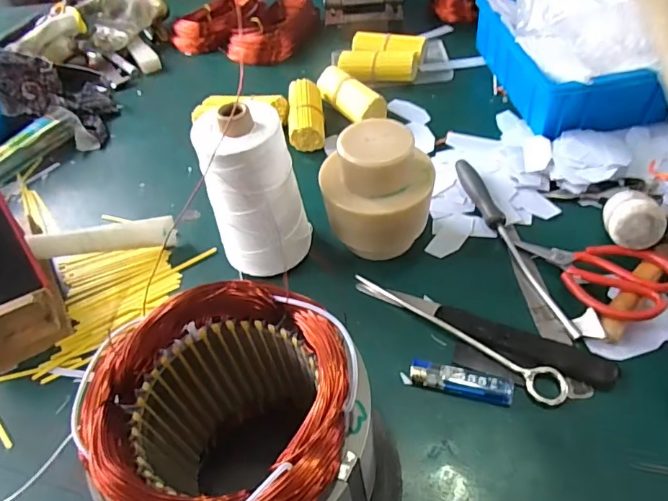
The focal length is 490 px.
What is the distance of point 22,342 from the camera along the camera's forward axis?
18.09 inches

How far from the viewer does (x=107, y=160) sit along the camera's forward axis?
2.291 ft

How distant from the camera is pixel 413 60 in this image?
71.3 centimetres

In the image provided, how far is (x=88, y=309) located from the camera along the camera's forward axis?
0.522 m

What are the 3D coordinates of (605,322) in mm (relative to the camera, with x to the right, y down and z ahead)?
(242, 64, 424)

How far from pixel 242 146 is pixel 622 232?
35.6 centimetres

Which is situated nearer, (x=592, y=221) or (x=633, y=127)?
(x=592, y=221)

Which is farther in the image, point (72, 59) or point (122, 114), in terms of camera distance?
point (72, 59)

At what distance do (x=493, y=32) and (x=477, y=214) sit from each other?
0.304 metres

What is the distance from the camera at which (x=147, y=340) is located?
0.277 m

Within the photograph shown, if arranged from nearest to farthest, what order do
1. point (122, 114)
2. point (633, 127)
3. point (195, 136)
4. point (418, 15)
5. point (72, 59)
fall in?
1. point (195, 136)
2. point (633, 127)
3. point (122, 114)
4. point (72, 59)
5. point (418, 15)

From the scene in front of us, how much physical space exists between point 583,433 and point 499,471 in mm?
75

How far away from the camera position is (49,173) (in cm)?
67.8

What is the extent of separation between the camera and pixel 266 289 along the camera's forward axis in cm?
29.6

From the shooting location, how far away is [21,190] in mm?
657

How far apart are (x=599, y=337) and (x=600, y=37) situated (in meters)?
0.365

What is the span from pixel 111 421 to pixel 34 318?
0.261 metres

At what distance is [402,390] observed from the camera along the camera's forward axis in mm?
418

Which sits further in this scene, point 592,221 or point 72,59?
point 72,59

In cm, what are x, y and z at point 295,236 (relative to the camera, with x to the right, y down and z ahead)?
(-3.9, -1.4, 49.7)

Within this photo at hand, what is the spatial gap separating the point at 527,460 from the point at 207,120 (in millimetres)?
386

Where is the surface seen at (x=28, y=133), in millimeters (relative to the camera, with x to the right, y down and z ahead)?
(-416, -159, 687)

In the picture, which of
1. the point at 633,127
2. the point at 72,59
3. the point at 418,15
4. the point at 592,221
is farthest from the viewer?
the point at 418,15
